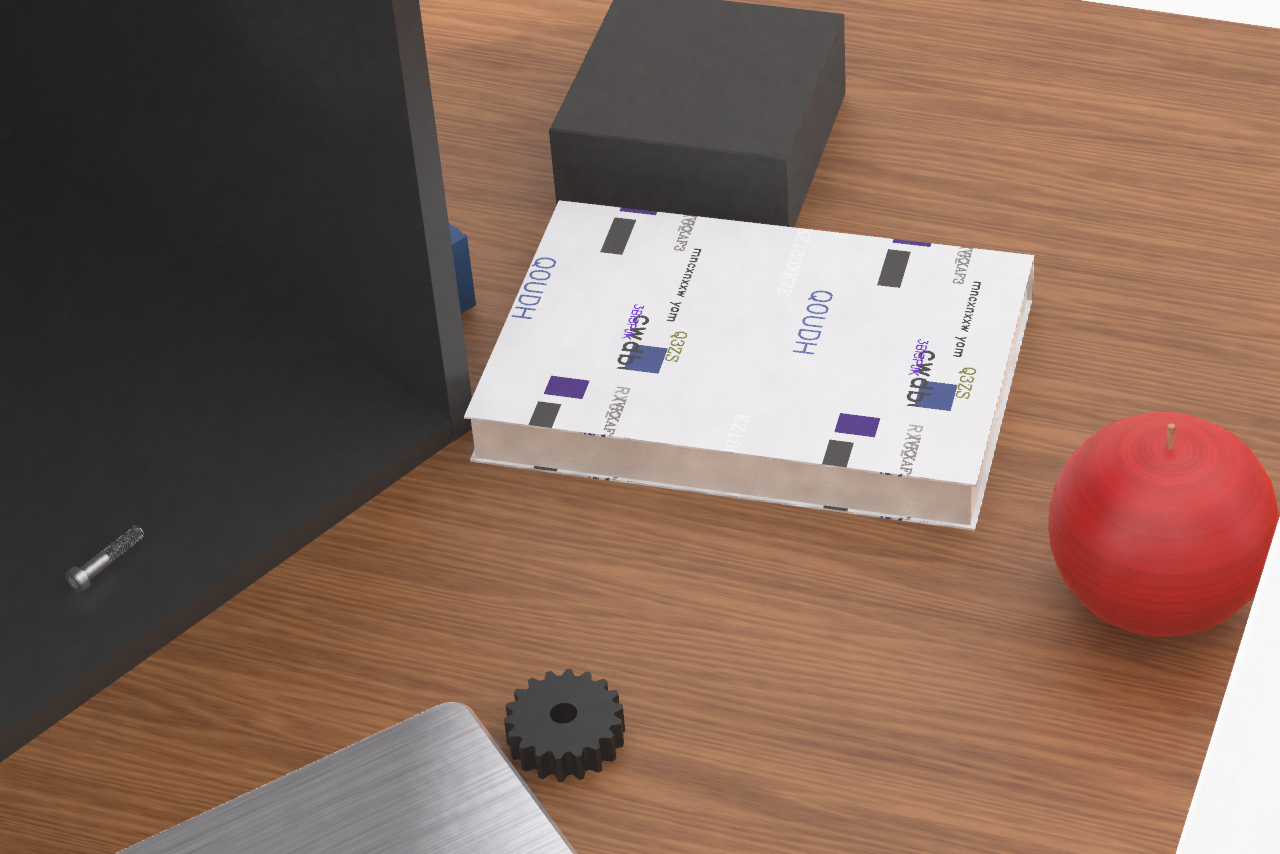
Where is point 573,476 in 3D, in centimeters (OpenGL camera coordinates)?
(-2.6, -1.9, -113.8)

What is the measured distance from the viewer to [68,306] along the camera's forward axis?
1213 millimetres

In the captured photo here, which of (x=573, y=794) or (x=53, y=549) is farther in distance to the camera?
(x=53, y=549)

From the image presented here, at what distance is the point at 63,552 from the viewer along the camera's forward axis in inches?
43.59

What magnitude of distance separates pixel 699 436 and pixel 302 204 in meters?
0.179

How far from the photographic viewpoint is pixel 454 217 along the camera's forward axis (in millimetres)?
1259

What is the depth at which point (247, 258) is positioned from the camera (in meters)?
1.201

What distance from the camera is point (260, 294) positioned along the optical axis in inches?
47.65

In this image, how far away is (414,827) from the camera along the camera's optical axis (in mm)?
999

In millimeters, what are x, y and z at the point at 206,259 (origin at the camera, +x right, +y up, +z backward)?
(-180, 70, -1229)

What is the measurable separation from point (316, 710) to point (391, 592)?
0.062 m

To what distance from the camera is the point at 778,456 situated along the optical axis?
3.623ft

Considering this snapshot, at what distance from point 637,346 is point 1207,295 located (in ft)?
0.767

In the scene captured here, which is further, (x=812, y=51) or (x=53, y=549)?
(x=812, y=51)

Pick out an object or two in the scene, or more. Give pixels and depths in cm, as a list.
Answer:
- gear [564, 725]: 102.8 cm
- book [757, 363]: 114.3 cm

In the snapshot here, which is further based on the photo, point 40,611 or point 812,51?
point 812,51

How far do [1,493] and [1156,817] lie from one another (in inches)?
17.80

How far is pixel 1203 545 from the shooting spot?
1009 millimetres
